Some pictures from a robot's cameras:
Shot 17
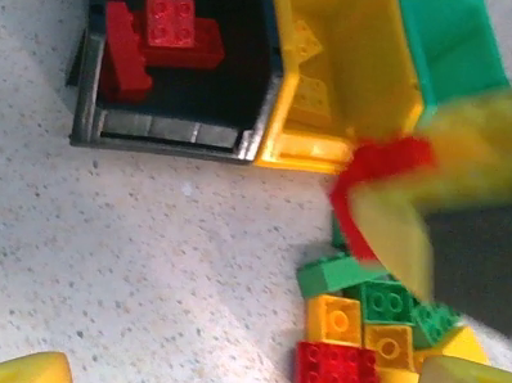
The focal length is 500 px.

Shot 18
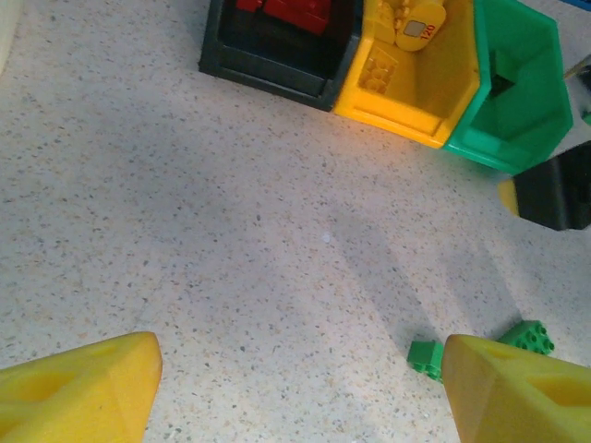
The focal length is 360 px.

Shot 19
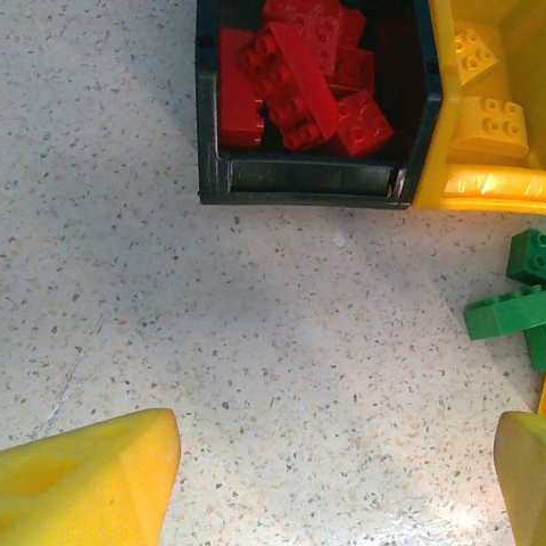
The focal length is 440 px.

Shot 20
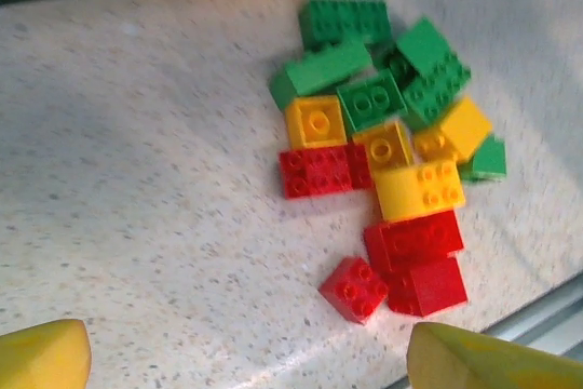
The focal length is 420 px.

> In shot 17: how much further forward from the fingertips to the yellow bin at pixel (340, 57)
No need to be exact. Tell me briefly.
I'd say 387mm.
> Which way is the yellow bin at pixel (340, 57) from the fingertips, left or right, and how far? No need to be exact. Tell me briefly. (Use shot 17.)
84mm right.
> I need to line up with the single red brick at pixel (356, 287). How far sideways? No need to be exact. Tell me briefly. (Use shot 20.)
My estimate is 69mm right.
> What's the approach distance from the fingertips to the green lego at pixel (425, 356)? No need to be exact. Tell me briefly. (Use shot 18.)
Close to 148mm.
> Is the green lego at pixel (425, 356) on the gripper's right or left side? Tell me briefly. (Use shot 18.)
It's right for the green lego at pixel (425, 356).
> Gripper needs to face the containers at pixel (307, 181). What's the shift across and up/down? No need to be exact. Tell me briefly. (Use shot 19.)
16mm left and 7mm up should do it.
